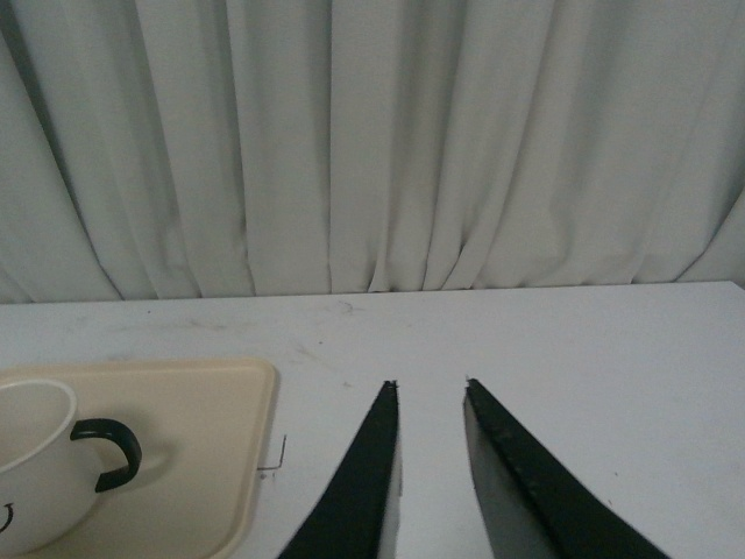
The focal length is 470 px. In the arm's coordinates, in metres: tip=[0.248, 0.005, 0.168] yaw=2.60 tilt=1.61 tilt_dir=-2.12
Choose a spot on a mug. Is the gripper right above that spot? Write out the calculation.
Mug: at (36, 466)
Where the gripper would land: below the image
Offset right in the image ≈ -0.220 m
Offset up in the image ≈ 0.123 m
Image right, in the arm's axes = (cos(yaw), sin(yaw)) = (cos(2.60), sin(2.60)) = (-0.857, 0.516)
Image up, in the arm's axes = (-sin(yaw), cos(yaw)) = (-0.516, -0.857)
Move = offset right × image right + offset up × image up = -0.220 × (-0.857, 0.516) + 0.123 × (-0.516, -0.857) = (0.125, -0.219) m
Goal = tip + move = (0.248, 0.005) + (0.125, -0.219) = (0.373, -0.214) m
Distance to move = √(0.125² + (-0.219)²) = 0.252 m
Lined up (within 0.02 m)? 0.252 ≥ 0.02, so no
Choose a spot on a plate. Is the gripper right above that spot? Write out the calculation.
Plate: at (220, 466)
Where the gripper would land: below the image
Offset right in the image ≈ -0.141 m
Offset up in the image ≈ 0.197 m
Image right, in the arm's axes = (cos(yaw), sin(yaw)) = (cos(2.60), sin(2.60)) = (-0.857, 0.516)
Image up, in the arm's axes = (-sin(yaw), cos(yaw)) = (-0.516, -0.857)
Move = offset right × image right + offset up × image up = -0.141 × (-0.857, 0.516) + 0.197 × (-0.516, -0.857) = (0.019, -0.242) m
Goal = tip + move = (0.248, 0.005) + (0.019, -0.242) = (0.267, -0.237) m
Distance to move = √(0.019² + (-0.242)²) = 0.243 m
Lined up (within 0.02 m)? 0.243 ≥ 0.02, so no
